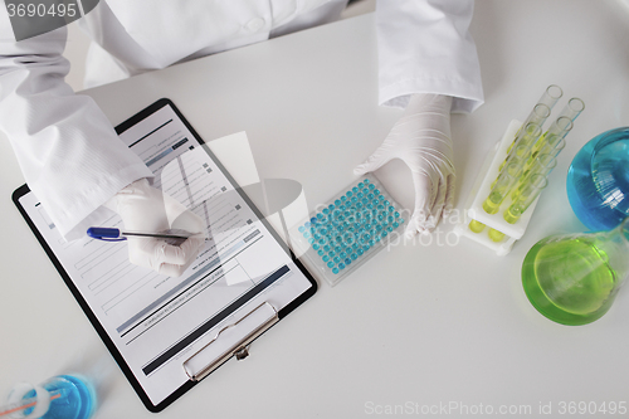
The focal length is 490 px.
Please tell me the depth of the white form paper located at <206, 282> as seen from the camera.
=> about 0.582 m
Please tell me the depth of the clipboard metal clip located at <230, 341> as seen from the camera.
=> about 0.555 m
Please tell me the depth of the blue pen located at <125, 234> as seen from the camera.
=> about 0.563 m
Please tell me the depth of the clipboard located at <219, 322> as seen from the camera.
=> about 0.564 m
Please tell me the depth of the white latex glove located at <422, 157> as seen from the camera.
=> about 0.618 m
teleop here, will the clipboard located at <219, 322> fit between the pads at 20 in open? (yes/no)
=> yes
